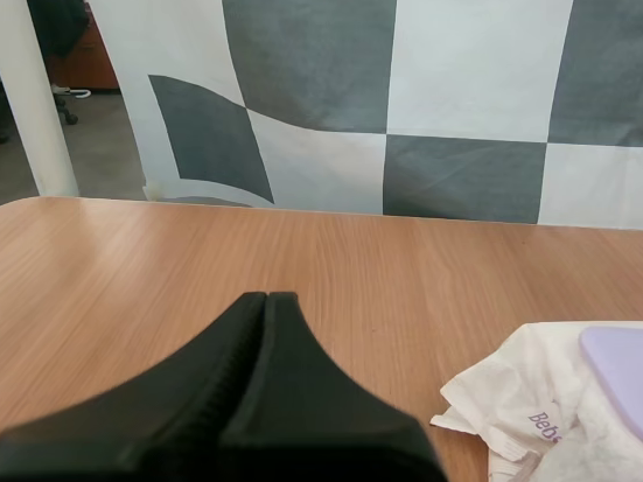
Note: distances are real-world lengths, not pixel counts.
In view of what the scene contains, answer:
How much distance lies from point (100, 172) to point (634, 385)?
2.14 m

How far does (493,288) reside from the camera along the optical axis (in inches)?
14.18

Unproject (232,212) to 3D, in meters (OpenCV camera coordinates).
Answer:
(-0.087, -0.028, 0.447)

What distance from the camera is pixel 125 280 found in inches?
14.07

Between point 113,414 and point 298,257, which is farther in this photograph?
point 298,257

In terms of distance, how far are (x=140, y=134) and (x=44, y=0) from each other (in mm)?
2405

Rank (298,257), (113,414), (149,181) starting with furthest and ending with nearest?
(149,181), (298,257), (113,414)

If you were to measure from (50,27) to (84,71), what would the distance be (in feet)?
1.50

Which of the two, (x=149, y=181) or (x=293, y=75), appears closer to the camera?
(x=293, y=75)

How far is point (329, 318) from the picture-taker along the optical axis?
1.078 feet

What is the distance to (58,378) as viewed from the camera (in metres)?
0.28

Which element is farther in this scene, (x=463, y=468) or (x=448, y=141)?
(x=448, y=141)

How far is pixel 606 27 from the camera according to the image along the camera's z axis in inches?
15.36

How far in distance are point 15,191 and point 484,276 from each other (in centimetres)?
207.2

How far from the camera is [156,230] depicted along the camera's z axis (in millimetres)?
416

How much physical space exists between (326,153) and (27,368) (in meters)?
0.30

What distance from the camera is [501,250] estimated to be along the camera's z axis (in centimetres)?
40.7

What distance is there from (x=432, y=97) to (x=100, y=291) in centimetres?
33.1

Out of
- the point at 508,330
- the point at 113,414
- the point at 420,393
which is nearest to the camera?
the point at 113,414

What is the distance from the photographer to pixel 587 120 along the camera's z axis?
0.42 metres

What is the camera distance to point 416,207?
458 mm

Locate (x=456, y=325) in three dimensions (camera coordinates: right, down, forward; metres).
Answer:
(0.096, 0.060, 0.324)

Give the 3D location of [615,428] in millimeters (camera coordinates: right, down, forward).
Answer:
(113, 72, 175)
